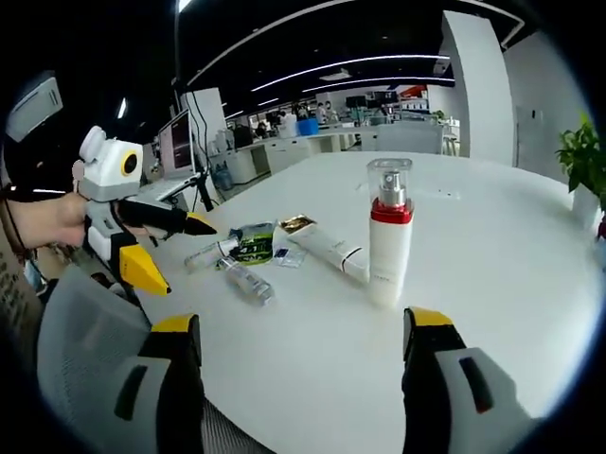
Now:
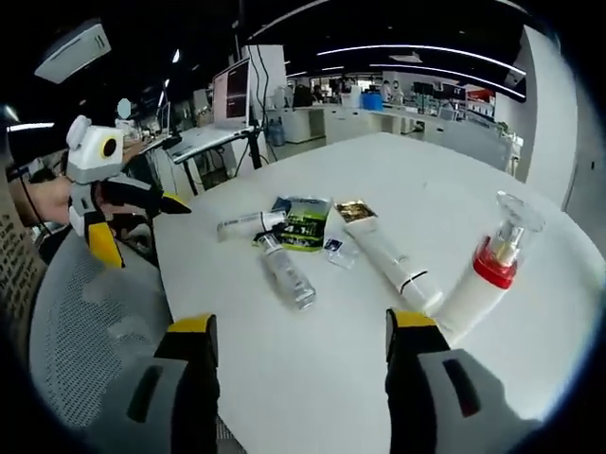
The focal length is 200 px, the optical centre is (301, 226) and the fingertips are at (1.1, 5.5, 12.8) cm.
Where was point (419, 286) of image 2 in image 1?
[356, 261]
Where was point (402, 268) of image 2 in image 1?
[339, 252]
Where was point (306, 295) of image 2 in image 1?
[263, 290]
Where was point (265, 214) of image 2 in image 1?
[221, 242]
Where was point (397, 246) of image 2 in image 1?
[334, 238]
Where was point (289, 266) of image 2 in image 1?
[247, 273]
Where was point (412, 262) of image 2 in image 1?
[347, 245]
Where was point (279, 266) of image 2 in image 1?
[239, 275]
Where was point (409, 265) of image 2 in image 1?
[344, 248]
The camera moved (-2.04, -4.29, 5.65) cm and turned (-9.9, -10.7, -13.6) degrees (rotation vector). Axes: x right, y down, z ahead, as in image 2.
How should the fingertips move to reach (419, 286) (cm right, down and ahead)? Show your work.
In image 1: (356, 261)
Lens distortion: too large to triangulate
Estimated depth ~ 18.9 cm
Right of the camera ~ 13.3 cm
Down from the camera ~ 6.7 cm
Offset = (right, down, depth) - fingertips = (13.3, 6.7, 18.9) - (1.1, 5.5, 12.8) = (12.2, 1.2, 6.1) cm
Between the fingers? no
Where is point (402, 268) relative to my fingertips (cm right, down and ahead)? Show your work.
In image 1: (339, 252)
Lens distortion: too large to triangulate
Estimated depth ~ 21.3 cm
Right of the camera ~ 12.1 cm
Down from the camera ~ 5.0 cm
Offset = (right, down, depth) - fingertips = (12.1, 5.0, 21.3) - (1.1, 5.5, 12.8) = (11.0, -0.5, 8.5) cm
Between the fingers? no
